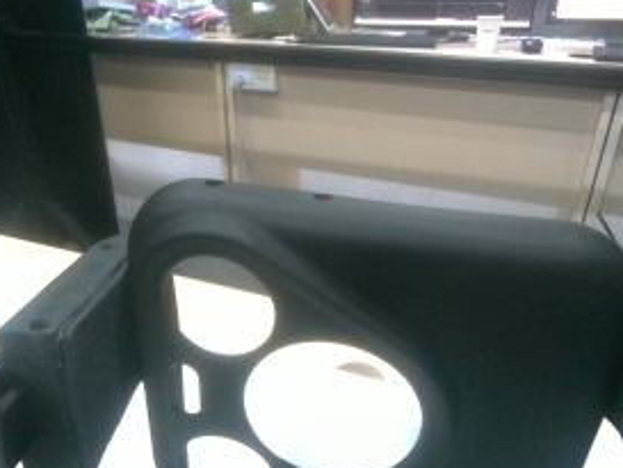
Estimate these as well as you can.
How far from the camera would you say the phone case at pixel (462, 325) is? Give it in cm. 7.7 centimeters
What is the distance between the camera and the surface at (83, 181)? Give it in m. 1.481 meters
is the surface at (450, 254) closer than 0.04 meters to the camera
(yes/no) no
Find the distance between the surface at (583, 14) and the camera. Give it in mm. 1575 millimeters
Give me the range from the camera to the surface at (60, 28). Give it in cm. 128.4 centimeters
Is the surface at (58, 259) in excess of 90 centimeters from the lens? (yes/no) no
